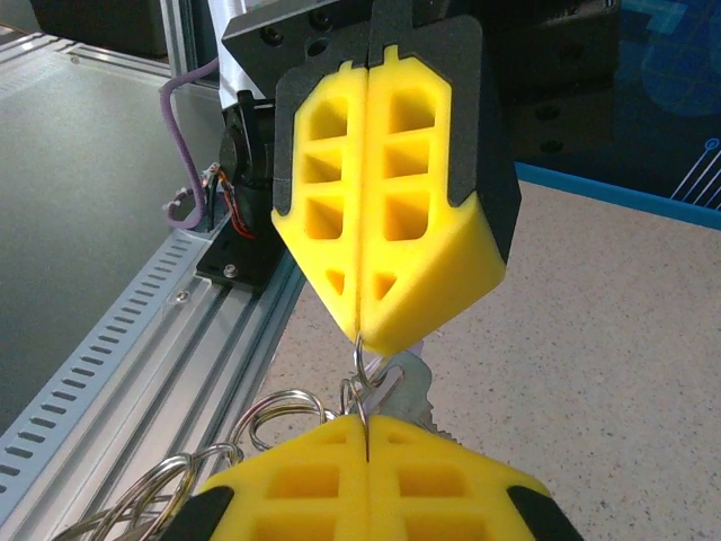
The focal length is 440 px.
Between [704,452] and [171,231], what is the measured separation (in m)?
0.544

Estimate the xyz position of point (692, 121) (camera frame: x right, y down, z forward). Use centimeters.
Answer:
(46.9, -21.9, 62.0)

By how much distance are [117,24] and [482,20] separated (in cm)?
286.5

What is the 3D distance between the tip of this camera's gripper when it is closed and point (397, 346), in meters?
0.021

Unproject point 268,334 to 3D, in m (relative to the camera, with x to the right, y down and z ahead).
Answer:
(-0.084, 0.053, 0.398)

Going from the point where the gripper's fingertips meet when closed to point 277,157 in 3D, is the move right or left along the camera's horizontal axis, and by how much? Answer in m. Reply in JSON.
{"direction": "left", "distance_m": 0.023}

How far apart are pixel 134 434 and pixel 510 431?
29.2 cm

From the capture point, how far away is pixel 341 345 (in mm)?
398

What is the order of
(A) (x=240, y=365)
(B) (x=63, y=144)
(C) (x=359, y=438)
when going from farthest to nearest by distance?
(B) (x=63, y=144) → (A) (x=240, y=365) → (C) (x=359, y=438)

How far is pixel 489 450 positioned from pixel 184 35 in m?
0.694

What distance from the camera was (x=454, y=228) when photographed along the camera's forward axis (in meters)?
0.088

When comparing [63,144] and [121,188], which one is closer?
[121,188]

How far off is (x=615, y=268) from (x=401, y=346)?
0.530 meters

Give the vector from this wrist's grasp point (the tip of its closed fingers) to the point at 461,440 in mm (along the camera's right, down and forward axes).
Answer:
(78, 97, 258)

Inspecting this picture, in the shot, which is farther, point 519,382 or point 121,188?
point 121,188

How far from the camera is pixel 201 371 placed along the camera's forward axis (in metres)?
0.361

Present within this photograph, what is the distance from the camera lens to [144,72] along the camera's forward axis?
2.363 feet

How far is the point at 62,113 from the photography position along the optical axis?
23.61 inches

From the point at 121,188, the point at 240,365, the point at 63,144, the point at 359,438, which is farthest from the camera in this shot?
the point at 63,144

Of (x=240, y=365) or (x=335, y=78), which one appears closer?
(x=335, y=78)

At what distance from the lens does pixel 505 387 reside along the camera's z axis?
0.392 metres

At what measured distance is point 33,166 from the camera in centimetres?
51.1

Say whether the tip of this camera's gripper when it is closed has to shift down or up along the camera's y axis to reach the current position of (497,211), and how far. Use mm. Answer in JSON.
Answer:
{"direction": "up", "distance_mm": 49}

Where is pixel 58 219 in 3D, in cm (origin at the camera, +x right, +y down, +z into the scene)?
(-31.8, -5.8, 45.6)

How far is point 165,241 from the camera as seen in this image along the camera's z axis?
0.455 m

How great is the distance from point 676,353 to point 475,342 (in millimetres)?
220

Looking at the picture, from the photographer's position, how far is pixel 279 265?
1.503 feet
